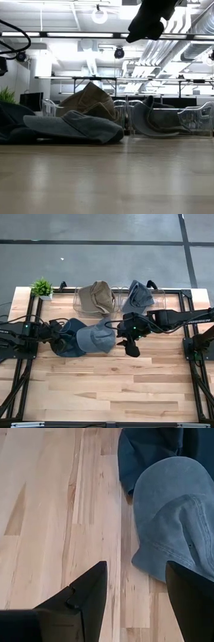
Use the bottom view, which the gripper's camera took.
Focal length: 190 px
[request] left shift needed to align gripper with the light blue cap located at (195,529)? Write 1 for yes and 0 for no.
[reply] 0
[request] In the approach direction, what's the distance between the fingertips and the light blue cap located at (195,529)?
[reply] Close to 16.1 cm.
